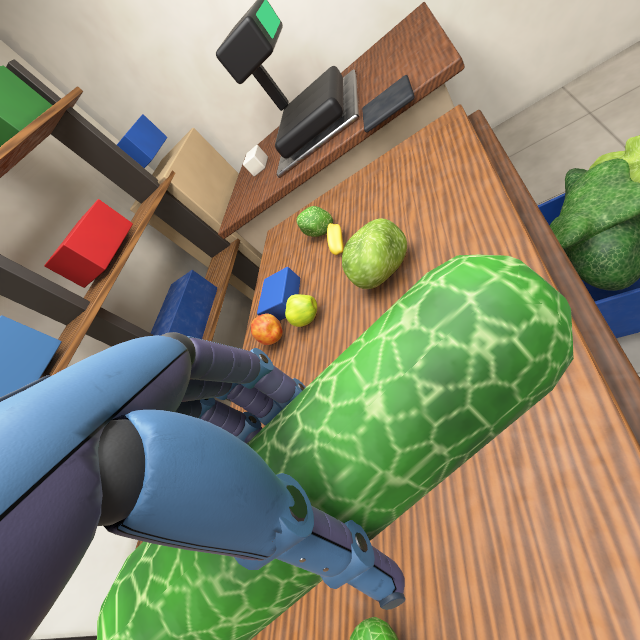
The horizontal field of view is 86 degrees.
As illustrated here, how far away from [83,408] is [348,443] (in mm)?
89

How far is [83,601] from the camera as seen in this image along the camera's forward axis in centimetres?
113.4

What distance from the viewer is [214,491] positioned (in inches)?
3.25

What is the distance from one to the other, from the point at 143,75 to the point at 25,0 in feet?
2.142

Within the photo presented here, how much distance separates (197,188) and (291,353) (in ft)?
5.241

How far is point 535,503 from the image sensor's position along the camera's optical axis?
54.6 cm

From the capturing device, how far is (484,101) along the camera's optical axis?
228.5 cm

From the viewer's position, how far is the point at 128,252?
1634mm

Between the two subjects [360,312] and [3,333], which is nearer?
[360,312]

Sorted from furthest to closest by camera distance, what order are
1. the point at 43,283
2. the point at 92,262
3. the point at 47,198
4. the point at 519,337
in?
the point at 47,198 > the point at 92,262 > the point at 43,283 > the point at 519,337

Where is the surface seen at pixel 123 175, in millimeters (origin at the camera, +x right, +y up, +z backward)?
(-1145, 842, -1980)

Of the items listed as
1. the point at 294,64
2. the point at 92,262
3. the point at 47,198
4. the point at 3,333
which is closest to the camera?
the point at 3,333

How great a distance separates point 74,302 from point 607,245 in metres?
1.974

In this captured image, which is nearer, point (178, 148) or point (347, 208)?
point (347, 208)

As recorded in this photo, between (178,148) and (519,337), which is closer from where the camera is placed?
(519,337)

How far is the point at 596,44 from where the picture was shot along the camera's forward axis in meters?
2.025

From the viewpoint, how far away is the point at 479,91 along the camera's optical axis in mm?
2241

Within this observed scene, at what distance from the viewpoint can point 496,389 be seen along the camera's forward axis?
0.124 meters

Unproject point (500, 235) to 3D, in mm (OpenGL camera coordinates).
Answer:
(455, 213, -856)

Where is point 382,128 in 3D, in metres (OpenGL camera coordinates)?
(0.275, 0.844, -1.497)

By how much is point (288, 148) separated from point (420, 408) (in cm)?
182.3

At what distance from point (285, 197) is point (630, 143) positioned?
4.520 feet

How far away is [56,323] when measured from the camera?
1792 millimetres
